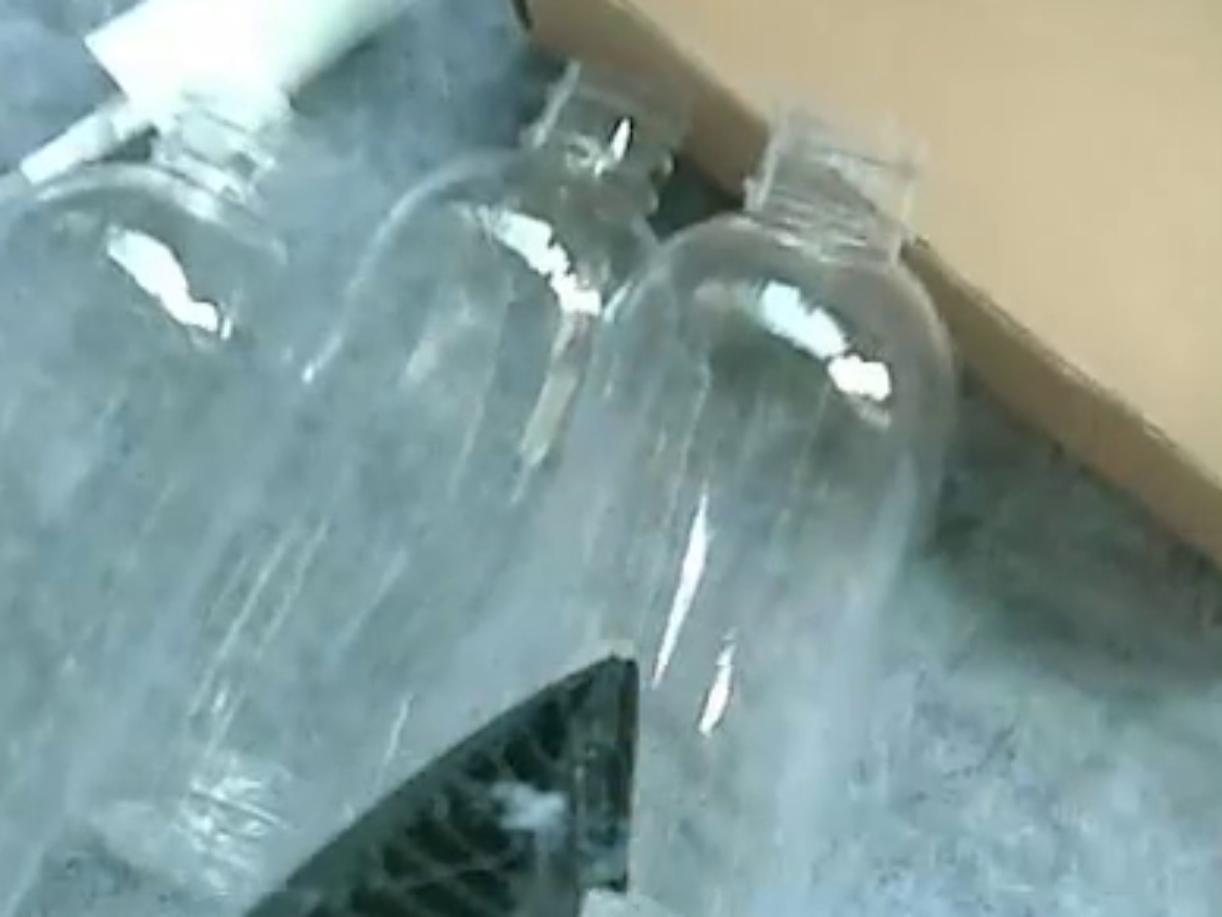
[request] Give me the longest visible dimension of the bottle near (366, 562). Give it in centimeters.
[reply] About 12.0 cm.
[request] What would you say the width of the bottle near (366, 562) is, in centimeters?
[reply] About 3.5 cm.
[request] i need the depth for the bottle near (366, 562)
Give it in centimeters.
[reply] About 19.8 cm.
